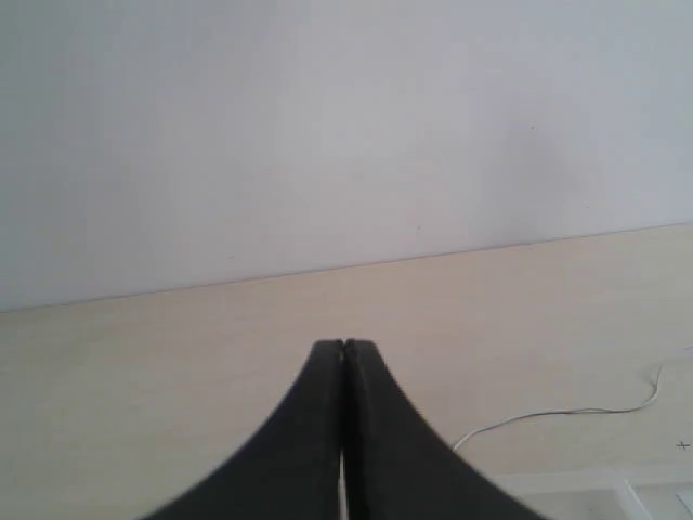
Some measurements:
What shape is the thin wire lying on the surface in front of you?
It is long and curved, bending upward at its right end.
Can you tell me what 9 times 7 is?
It's 63
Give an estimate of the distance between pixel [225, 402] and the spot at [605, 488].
0.303 meters
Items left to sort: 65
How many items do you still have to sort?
You told me there are 65 items left to sort.
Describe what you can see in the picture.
Dark gripper fingers point at a light wooden surface with a thin wire and part of a pale tray-like object on it, in front of a plain white wall.
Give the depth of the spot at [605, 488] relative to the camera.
0.358 meters
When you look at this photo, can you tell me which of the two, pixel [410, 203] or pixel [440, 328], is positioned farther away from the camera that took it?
Pixel [410, 203]
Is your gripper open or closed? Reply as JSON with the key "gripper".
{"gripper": "closed"}
